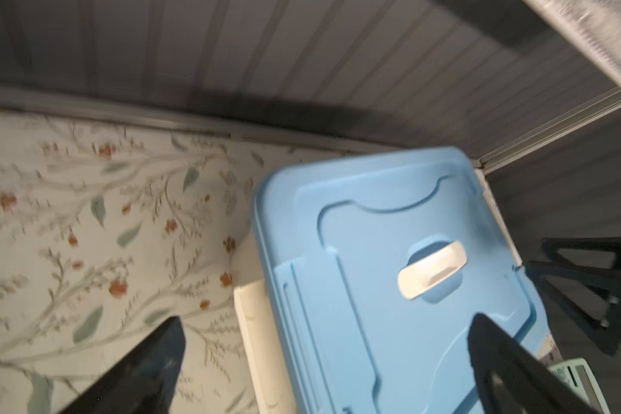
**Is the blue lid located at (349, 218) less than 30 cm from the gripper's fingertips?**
Yes.

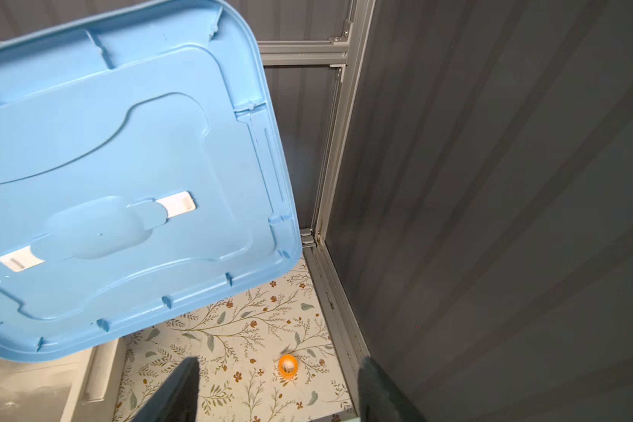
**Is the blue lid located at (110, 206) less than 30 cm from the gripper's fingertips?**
Yes.

